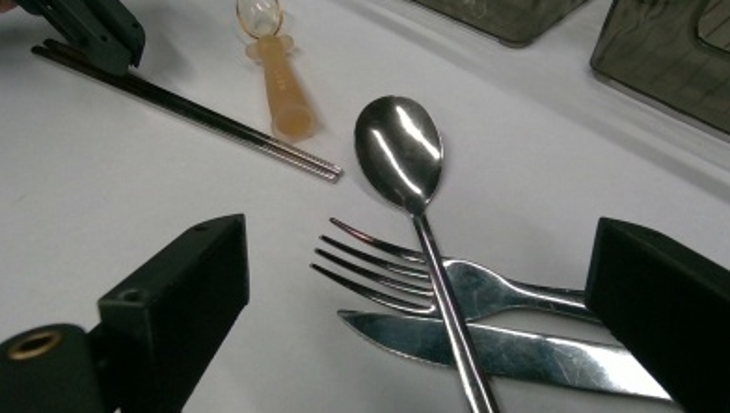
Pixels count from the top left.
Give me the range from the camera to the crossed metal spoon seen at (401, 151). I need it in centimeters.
About 16.4 centimeters from the camera.
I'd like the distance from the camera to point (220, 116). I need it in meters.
The camera is 0.208 meters from point (220, 116).
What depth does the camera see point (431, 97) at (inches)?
That's 7.8 inches.
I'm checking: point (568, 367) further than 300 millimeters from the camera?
No
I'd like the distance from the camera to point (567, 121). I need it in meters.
It's 0.177 meters away.
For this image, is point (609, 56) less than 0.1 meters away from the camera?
No
